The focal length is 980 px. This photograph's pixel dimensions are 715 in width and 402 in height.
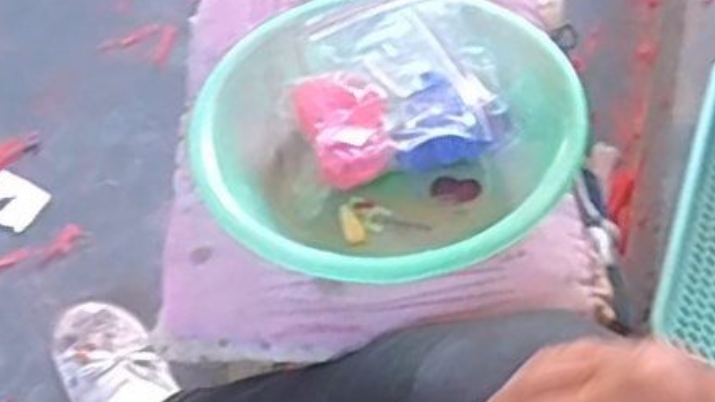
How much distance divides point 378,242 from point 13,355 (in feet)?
1.48

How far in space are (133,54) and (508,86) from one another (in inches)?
23.13

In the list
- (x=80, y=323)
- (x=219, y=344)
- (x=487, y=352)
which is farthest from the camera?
(x=80, y=323)

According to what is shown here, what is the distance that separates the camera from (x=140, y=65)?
3.630 ft

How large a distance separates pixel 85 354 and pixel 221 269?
25.9cm

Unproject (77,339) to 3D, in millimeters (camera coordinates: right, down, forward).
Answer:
(-236, 117, 830)

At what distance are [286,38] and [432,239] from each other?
17.9 centimetres

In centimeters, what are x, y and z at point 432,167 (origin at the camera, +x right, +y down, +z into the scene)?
(5.0, -2.2, 65.5)

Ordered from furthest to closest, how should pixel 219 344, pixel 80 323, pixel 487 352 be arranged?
pixel 80 323 → pixel 219 344 → pixel 487 352

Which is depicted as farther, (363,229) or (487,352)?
(363,229)

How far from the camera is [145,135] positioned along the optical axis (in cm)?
105.0

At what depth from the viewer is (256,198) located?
633 millimetres

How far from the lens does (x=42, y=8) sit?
1.16 m

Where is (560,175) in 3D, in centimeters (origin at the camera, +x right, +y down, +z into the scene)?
(12.2, -1.5, 58.4)

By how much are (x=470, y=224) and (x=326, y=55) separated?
16.1 cm

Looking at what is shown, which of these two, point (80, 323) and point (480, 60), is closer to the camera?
point (480, 60)

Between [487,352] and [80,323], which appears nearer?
[487,352]

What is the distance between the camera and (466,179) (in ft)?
2.15

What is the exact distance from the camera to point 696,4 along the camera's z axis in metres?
0.85

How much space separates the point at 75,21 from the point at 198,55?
1.621 ft

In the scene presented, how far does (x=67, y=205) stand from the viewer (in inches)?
39.76

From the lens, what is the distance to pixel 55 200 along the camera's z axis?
1013 millimetres

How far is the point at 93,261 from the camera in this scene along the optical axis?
965mm
